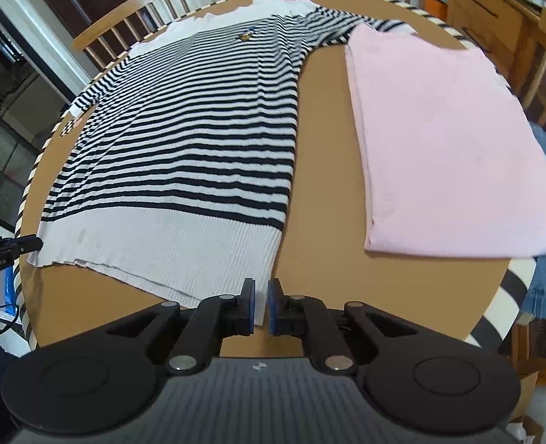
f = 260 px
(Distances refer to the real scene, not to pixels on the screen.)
Give me the direct distance from point [258, 264] to point [262, 305].
3.4 cm
the depth at point [449, 126]?
20.1 cm
Of point [258, 264] and point [57, 234], which lies nearer to the camera?
point [258, 264]
Please tell me the depth of point [262, 305] as seen from the camera.
17.8 cm
Between point [209, 188] and point [356, 282], which is nearer the lens?
point [356, 282]
what depth is point [288, 270] at
19.9 cm
